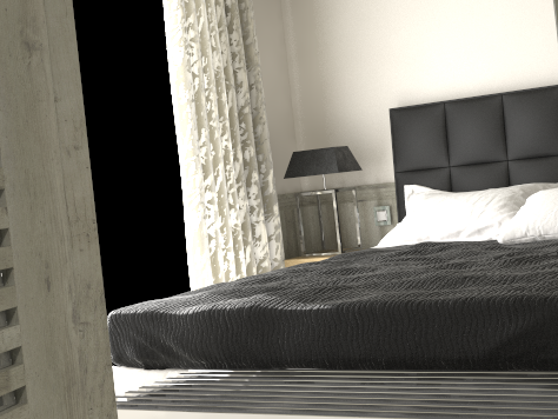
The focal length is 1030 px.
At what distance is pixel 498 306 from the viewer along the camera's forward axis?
333 centimetres

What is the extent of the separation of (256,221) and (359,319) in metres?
3.00

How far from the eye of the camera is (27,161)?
184 centimetres

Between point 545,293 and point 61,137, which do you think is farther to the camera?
point 545,293

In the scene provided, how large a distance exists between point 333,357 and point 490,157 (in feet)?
9.51

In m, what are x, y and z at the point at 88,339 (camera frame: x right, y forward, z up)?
(-0.36, 2.01, -0.25)

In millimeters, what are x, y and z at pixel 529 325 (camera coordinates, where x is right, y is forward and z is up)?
(800, 3256, -371)

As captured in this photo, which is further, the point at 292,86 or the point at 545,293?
the point at 292,86

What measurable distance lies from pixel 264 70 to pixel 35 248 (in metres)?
5.28

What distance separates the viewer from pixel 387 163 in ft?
22.4

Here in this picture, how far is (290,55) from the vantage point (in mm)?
7216

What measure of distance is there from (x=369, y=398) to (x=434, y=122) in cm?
358

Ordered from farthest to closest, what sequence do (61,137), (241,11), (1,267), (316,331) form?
1. (241,11)
2. (316,331)
3. (61,137)
4. (1,267)

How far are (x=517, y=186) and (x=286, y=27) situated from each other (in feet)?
7.21

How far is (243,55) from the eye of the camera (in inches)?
258

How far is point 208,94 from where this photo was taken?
6334mm

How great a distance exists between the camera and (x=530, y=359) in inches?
129

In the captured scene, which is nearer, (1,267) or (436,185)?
(1,267)

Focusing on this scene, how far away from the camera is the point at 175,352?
415 centimetres

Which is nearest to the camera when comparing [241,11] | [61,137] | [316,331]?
[61,137]

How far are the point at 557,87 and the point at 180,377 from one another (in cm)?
319

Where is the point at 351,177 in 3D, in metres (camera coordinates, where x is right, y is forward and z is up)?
(0.50, 7.01, 0.22)

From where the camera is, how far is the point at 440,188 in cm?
646
